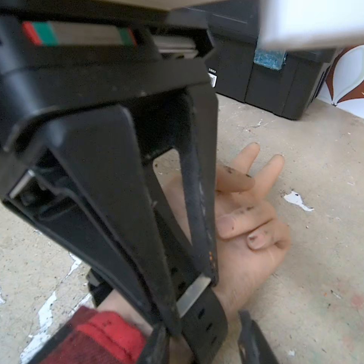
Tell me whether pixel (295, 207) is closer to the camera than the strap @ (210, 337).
No
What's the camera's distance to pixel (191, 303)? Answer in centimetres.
~10.2 centimetres
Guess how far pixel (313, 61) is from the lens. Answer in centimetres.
~35.3 centimetres
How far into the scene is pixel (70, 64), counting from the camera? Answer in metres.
~0.064 metres
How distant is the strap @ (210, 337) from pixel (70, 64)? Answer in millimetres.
~104 millimetres
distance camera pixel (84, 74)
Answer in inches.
~2.6 inches
